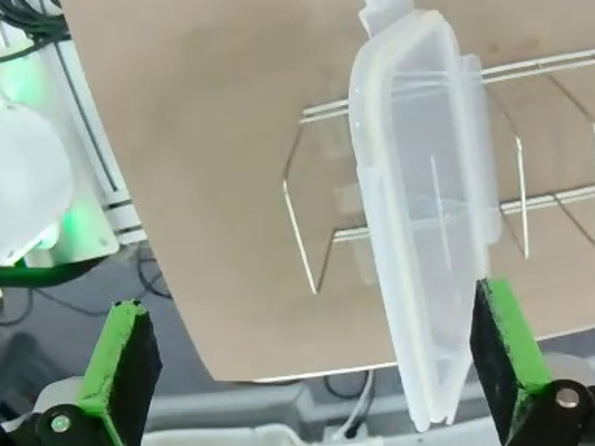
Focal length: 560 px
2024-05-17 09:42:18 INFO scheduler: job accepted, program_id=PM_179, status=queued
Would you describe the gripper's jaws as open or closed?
Open
What depth would a depth sensor at the camera report for the surface at (x=391, y=423)?
It's 1.651 m away.
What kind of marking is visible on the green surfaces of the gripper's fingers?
Dark scuffs and worn patches
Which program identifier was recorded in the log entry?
The recorded program identifier was PM_179.
Measured from the camera, is the surface at (x=53, y=113) farther than the rack seen at (x=560, y=155)?
Yes.
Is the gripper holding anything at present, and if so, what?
The gripper does not appear to be holding anything.
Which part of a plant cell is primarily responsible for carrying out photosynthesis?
Photosynthesis is carried out primarily in the chloroplasts.
